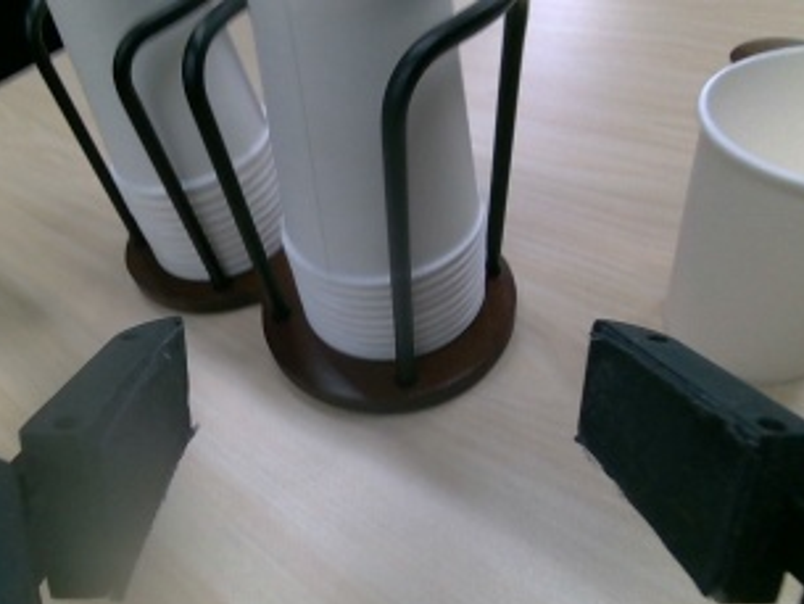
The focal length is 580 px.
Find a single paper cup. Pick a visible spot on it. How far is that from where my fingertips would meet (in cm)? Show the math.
Where the fingertips would meet: pixel (379, 349), depth ~ 11.2 cm
Single paper cup: pixel (792, 199), depth ~ 14.5 cm
Forward = object depth - fingertip depth = 14.5 - 11.2 = 3.3 cm
Right of the fingertips ~ 10.8 cm
Down from the fingertips ~ -3.6 cm
Distance = sqrt(forward**2 + right**2 + down**2) = sqrt(3.3**2 + 10.8**2 + (-3.6)**2) = 11.9 cm
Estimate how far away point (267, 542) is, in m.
0.195
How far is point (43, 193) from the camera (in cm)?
37.9
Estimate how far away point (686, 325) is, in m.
0.210
